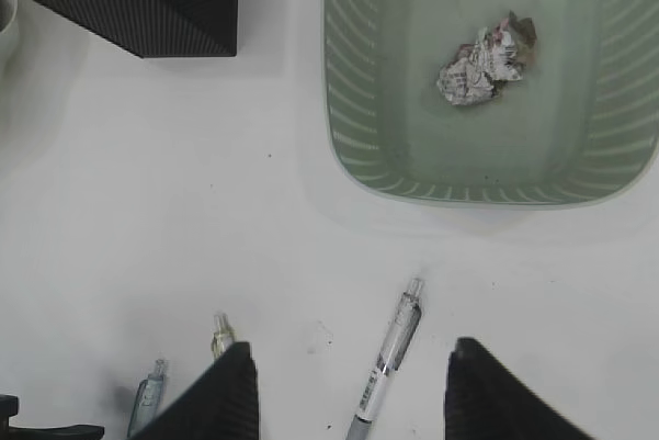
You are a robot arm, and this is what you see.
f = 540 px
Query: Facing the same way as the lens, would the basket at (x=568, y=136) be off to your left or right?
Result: right
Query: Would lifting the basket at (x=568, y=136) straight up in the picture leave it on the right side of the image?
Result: yes
